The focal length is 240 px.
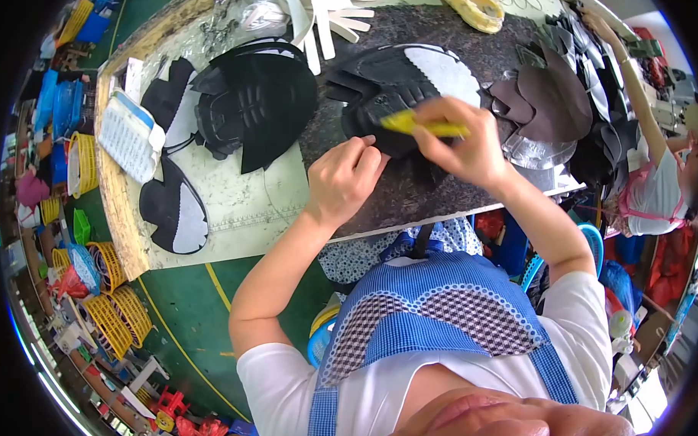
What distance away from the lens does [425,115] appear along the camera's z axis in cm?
23.2

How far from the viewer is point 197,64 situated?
0.967ft

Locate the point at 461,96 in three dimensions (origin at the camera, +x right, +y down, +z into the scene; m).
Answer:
(0.159, -0.174, 0.274)

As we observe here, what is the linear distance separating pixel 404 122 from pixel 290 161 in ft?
0.596

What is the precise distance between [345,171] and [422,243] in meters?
0.242

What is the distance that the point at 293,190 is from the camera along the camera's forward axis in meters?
0.363

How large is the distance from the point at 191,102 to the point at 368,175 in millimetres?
346

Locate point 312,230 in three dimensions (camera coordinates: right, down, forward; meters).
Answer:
(-0.047, 0.016, 0.305)

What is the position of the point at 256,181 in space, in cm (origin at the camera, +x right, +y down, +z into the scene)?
(-15.2, -5.8, 36.2)

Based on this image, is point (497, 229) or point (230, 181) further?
point (497, 229)

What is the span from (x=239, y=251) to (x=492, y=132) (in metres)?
0.426

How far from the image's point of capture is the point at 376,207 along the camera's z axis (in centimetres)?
34.4

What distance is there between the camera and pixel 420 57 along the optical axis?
0.262 metres

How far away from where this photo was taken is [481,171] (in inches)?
8.93

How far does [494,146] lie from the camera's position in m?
0.210

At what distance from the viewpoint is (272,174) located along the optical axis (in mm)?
358

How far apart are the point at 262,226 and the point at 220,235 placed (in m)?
0.093

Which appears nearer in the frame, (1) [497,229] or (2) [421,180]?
(2) [421,180]

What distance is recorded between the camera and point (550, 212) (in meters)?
0.226

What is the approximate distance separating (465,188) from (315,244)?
24.0 cm
